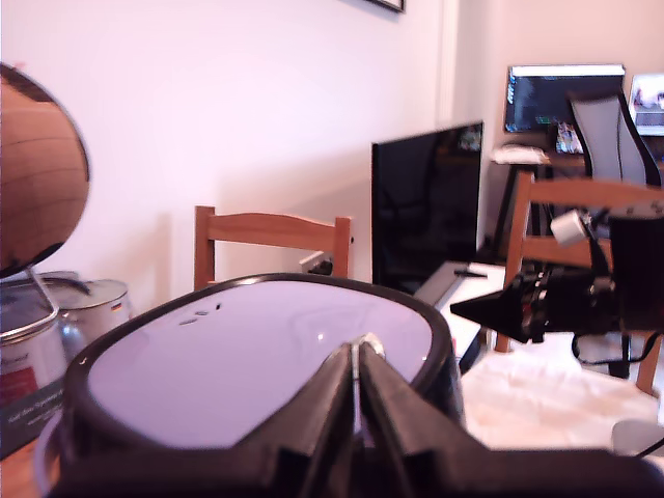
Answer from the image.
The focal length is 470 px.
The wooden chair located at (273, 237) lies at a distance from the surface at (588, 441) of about 67.7 centimetres.
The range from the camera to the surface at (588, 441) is 83.6 centimetres.
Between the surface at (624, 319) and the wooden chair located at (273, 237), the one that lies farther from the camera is the wooden chair located at (273, 237).
